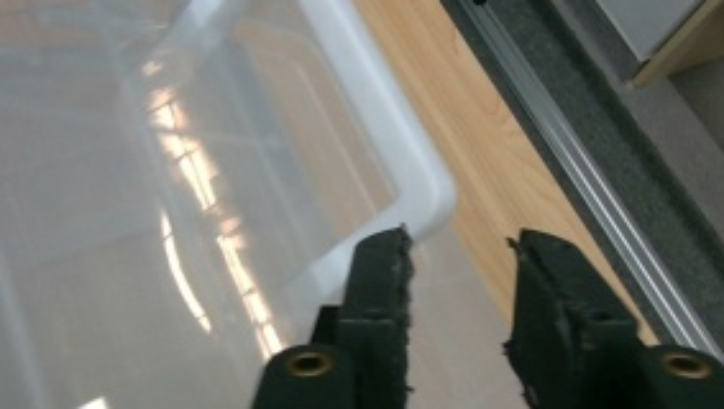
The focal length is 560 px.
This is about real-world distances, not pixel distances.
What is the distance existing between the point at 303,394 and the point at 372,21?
50.1 cm

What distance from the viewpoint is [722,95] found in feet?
4.94

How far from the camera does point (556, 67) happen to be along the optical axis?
1410 mm

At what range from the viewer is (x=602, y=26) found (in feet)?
4.77

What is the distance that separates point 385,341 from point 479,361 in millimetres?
347

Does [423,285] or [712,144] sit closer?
[423,285]

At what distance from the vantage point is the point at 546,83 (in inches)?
54.27

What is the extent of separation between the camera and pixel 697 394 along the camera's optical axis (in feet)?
0.20

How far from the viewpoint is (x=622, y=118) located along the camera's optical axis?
1.38 metres

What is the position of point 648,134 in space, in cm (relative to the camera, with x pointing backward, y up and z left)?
(-137.6, 18.2, -73.5)

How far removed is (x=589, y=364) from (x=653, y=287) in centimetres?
126.0

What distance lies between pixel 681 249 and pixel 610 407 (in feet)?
4.48

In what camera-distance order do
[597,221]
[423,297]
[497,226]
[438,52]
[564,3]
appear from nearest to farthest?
[423,297] < [497,226] < [438,52] < [597,221] < [564,3]

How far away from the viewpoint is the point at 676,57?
1381 mm

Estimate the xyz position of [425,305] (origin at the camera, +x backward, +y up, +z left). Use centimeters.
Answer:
(-40.9, -7.6, -4.8)

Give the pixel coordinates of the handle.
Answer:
[385, 126]

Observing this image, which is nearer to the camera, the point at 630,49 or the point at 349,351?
the point at 349,351

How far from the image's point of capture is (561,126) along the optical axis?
4.301 ft
